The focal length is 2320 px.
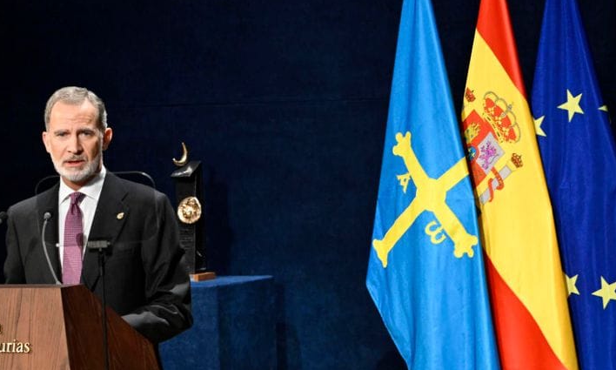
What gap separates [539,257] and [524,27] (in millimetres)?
1407

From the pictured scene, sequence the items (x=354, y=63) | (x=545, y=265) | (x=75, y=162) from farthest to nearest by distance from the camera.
(x=354, y=63)
(x=545, y=265)
(x=75, y=162)

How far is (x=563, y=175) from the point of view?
8.36 metres

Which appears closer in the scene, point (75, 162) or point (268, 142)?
point (75, 162)

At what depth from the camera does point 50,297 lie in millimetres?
4532

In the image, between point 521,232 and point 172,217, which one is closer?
point 172,217

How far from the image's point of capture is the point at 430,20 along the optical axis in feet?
28.4

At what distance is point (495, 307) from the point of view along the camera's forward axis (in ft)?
27.6

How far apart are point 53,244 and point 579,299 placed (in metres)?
2.98

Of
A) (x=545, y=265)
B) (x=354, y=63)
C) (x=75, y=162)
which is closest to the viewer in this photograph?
(x=75, y=162)

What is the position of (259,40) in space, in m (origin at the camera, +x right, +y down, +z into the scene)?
(-0.21, -0.61, 9.86)

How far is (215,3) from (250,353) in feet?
5.88

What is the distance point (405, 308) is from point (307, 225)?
4.25 feet

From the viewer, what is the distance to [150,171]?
10.1 metres

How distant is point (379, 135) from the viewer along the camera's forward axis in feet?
31.5

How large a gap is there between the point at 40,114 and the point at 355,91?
1533 mm

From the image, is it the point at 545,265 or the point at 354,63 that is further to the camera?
the point at 354,63

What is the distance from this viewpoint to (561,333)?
26.8 feet

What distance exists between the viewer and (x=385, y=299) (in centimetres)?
862

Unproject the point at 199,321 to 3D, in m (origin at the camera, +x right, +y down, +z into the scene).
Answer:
(-0.39, 0.50, 8.44)

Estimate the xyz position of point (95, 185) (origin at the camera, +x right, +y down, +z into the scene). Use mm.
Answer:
(-541, 2, 5895)

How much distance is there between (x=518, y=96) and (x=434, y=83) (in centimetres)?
34

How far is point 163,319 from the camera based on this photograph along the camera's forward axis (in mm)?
5543
